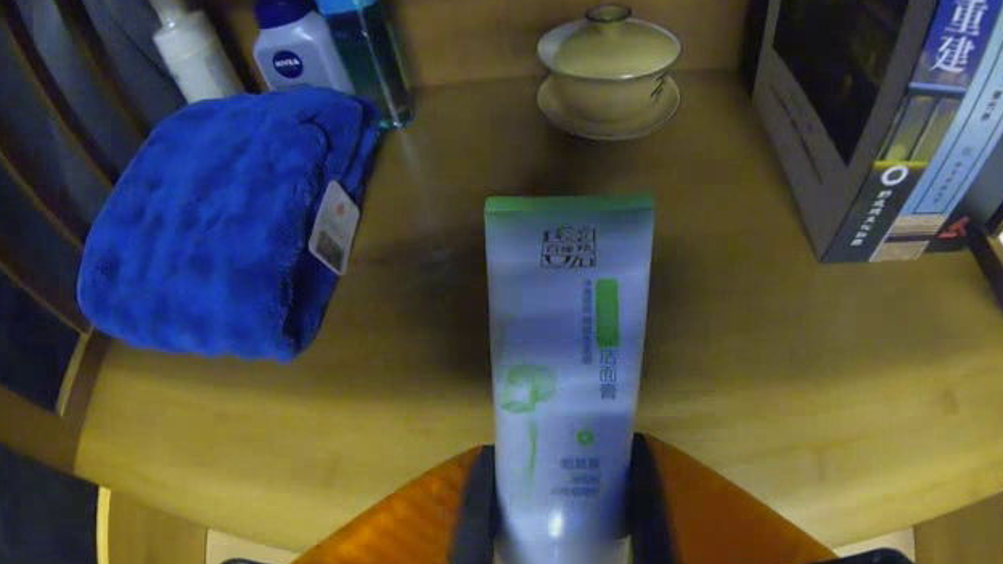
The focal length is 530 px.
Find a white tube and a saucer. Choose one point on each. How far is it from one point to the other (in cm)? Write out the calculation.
White tube: pixel (552, 365), depth ~ 12.3 cm
Saucer: pixel (608, 132), depth ~ 32.8 cm
Difference in the image plane ~ 11.9 cm
Depth difference = 32.8 - 12.3 = 20.5 cm
Total distance = sqrt(difference in the image plane**2 + depth difference**2) = sqrt(11.9**2 + 20.5**2) = 23.7 cm
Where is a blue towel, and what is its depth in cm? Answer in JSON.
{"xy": [201, 277], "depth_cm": 22.0}
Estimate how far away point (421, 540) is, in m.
0.090
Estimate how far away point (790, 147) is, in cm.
29.6
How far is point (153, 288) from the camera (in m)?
0.219
